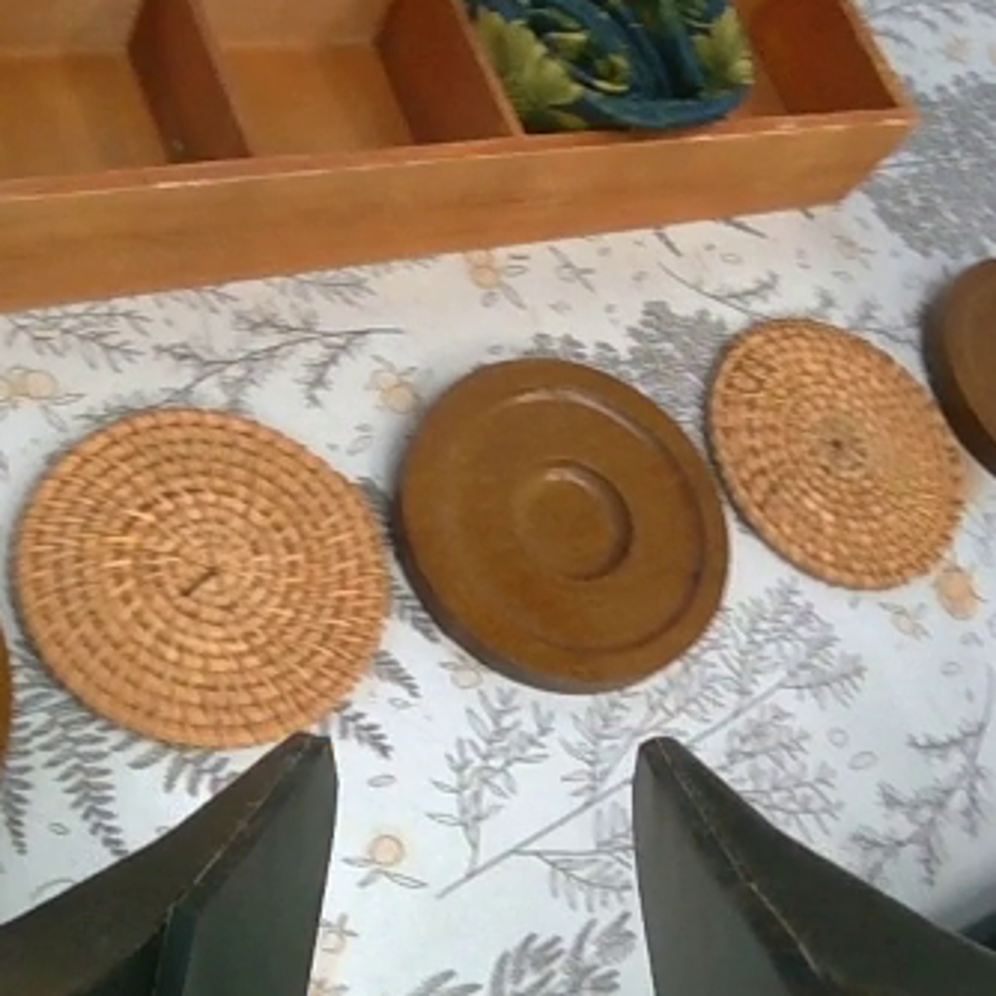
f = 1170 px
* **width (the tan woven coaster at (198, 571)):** 10 cm
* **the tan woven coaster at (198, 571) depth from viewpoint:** 31 cm
